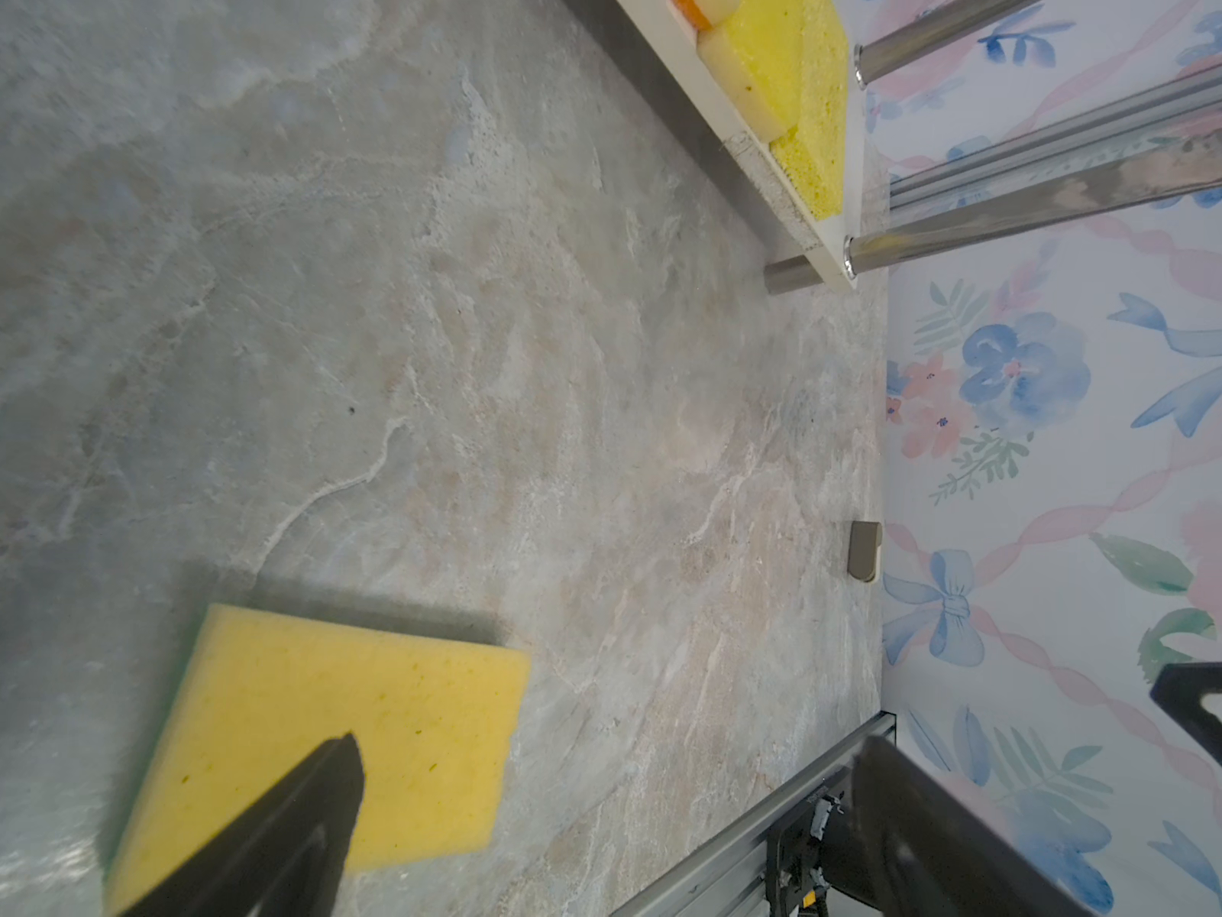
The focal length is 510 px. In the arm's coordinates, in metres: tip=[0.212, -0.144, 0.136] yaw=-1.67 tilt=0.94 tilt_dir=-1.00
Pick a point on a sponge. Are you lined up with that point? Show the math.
Sponge: pixel (328, 715)
Where the gripper would land if lowered straight down: (357, 656)
Offset right in the image: about -0.008 m
Offset up in the image: about -0.015 m
Image right, in the arm's axes = (cos(yaw), sin(yaw)) = (cos(-1.67), sin(-1.67)) = (-0.099, -0.995)
Image up, in the arm's axes = (-sin(yaw), cos(yaw)) = (0.995, -0.099)
Move = offset right * image right + offset up * image up = -0.008 * (-0.099, -0.995) + (-0.015) * (0.995, -0.099) = (-0.014, 0.009) m
New position = tip + move = (0.212, -0.144) + (-0.014, 0.009) = (0.198, -0.135) m
Length of the move = sqrt((-0.014)^2 + 0.009^2) = 0.017 m
Lined up (within 0.02 m)? 0.017 < 0.02, so yes
